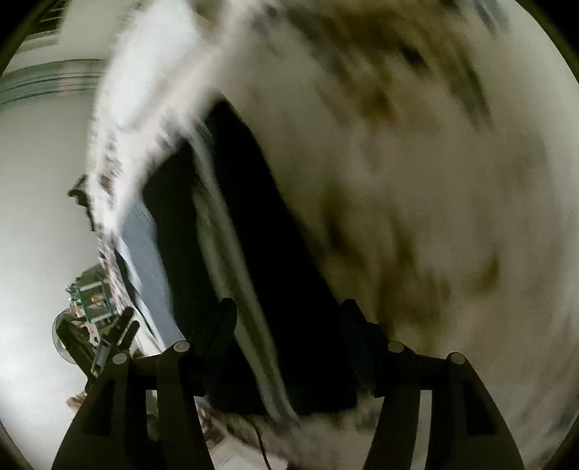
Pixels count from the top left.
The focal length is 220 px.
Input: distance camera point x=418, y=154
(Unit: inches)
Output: 4.1 in
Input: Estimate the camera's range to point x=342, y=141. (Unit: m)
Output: 0.127 m
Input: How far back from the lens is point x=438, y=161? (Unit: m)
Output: 0.099 m
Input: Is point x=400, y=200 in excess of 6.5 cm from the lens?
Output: yes
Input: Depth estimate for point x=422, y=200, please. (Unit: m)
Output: 0.111 m
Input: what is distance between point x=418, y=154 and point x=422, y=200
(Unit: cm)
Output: 2.7 cm
